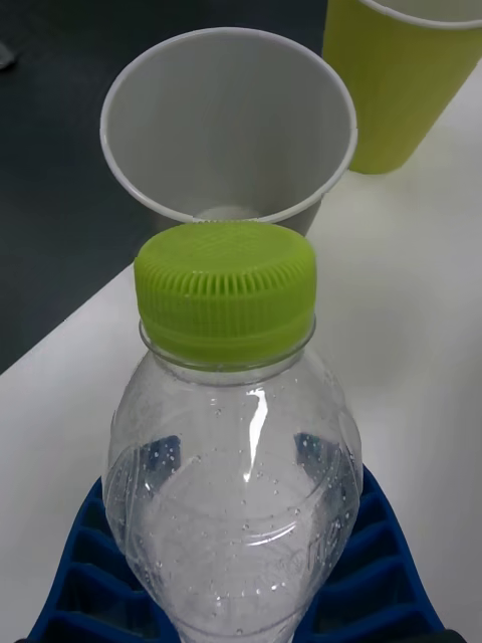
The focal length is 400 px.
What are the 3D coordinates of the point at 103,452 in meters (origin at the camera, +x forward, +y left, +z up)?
(0.451, 0.156, -0.148)

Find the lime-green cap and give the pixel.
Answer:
[227,296]

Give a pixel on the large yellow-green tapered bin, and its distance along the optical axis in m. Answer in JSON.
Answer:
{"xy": [407, 80], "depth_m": 0.419}

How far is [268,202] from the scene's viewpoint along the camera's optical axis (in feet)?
1.735

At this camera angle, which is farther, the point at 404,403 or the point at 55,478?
the point at 404,403

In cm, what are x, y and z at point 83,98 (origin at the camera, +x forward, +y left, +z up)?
(155.9, 62.0, 89.6)

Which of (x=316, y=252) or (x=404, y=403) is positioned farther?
(x=316, y=252)

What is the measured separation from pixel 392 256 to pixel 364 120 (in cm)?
17.7

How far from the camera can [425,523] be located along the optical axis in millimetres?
433

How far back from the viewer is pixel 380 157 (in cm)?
54.5

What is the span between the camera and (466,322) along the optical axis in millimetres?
508

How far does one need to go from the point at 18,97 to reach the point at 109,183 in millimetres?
555

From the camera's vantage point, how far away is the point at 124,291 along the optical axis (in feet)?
1.685

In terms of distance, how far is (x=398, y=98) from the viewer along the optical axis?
1.460ft

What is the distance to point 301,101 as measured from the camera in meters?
0.377

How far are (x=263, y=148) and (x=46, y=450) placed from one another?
42.8 cm

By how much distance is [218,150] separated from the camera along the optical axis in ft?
1.523

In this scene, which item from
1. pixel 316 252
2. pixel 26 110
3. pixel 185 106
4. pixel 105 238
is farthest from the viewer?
pixel 26 110

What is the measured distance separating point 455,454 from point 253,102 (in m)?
0.453

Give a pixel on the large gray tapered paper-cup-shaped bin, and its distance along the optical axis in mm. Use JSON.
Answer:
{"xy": [229, 121], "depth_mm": 431}
